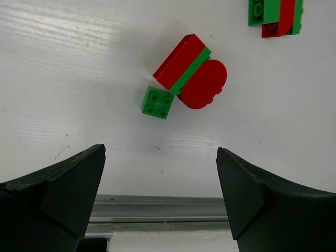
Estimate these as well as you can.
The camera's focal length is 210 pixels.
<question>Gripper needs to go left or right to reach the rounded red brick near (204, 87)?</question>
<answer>right</answer>
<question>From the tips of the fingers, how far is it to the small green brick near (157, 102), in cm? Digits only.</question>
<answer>10.9</answer>
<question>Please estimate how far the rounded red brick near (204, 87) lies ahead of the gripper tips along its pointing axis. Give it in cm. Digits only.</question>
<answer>10.8</answer>
